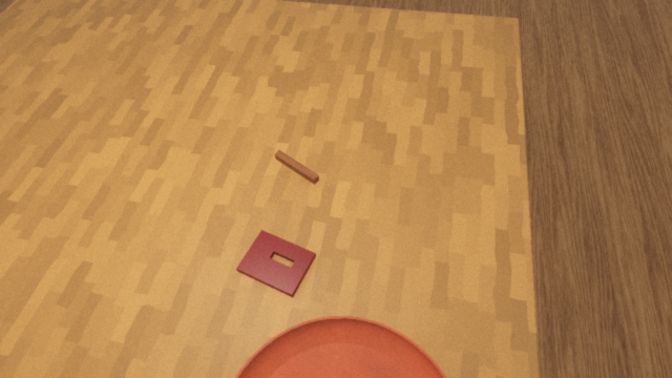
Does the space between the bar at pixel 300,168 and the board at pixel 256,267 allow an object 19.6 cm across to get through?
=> Nope
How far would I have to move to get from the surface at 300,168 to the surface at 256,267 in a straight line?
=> 16.4 cm
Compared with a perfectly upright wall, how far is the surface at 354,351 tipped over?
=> 90°
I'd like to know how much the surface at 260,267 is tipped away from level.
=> 0°
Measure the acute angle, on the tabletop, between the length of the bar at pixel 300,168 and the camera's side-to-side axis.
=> 39°
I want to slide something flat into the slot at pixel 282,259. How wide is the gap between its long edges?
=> 1.0 cm
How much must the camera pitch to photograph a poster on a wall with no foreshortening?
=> 55°
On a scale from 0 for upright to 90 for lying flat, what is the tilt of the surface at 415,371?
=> 64°
